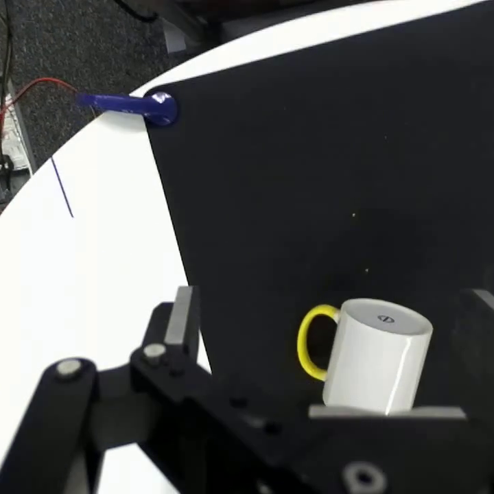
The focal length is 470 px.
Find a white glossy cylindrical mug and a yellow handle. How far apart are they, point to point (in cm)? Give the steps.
White glossy cylindrical mug: at (381, 335), depth ~ 39.2 cm
Yellow handle: at (324, 309), depth ~ 45.5 cm
Difference in the image plane ~ 3.8 cm
Depth difference = 45.5 - 39.2 = 6.3 cm
Straight-line distance = sqrt(difference in the image plane**2 + depth difference**2) = sqrt(3.8**2 + 6.3**2) = 7.4 cm
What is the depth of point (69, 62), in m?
1.167
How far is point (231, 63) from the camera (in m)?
0.430
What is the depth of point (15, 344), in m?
0.534
